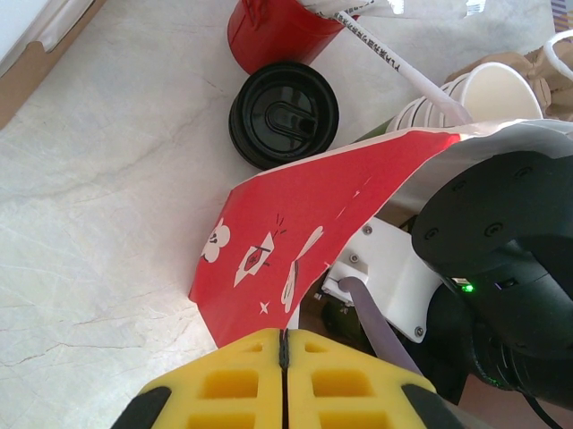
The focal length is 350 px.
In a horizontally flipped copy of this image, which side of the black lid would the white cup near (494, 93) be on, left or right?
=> Left.
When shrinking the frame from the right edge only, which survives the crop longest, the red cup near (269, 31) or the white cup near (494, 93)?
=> The red cup.
